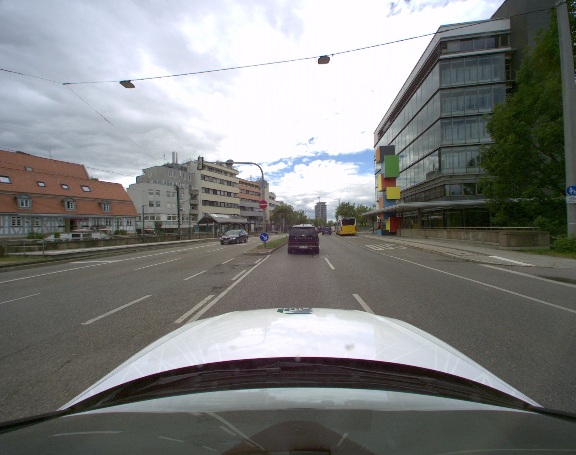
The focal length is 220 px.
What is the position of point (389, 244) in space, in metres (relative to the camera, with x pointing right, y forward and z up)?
(7.83, 17.33, -1.47)

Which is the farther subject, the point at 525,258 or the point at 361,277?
the point at 525,258

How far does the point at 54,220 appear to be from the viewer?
106 ft

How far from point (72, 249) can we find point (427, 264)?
2419cm

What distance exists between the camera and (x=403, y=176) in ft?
113

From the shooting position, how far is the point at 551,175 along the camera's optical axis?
1166 cm

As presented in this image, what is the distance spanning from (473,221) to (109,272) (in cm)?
5066

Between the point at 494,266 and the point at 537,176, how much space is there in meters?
11.0

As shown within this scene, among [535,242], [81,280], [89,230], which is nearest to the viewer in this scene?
[81,280]

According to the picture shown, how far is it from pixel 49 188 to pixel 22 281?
40527 mm

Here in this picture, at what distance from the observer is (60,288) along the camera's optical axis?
6.01 metres

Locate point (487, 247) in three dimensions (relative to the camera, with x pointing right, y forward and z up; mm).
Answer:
(10811, 11918, -1151)

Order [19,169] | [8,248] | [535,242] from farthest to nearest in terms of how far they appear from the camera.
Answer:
[19,169], [8,248], [535,242]

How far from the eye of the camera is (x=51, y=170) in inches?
1742

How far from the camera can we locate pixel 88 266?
32.8 feet

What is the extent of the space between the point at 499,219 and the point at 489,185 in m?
2.54

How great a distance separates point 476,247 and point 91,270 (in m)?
18.6

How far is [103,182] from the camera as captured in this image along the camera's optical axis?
4236cm

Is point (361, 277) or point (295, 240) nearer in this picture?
point (361, 277)

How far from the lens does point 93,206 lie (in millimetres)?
36975

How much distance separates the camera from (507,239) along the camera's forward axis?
1071 centimetres

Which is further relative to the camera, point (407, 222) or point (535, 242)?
point (407, 222)

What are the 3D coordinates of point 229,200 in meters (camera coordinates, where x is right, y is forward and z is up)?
(-21.68, 74.63, 8.65)
